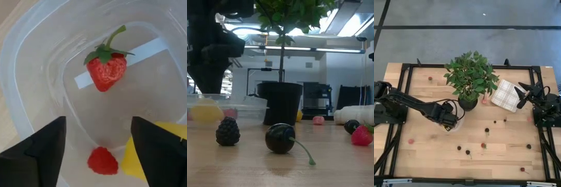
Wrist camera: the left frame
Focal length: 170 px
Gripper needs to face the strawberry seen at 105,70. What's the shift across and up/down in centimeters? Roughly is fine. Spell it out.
right: one centimetre, then up: three centimetres

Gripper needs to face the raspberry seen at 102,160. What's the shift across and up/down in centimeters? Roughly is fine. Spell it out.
right: one centimetre, then down: six centimetres

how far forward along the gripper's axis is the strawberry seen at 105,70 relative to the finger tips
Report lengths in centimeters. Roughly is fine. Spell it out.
three centimetres

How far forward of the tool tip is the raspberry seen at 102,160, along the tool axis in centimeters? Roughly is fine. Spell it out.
three centimetres

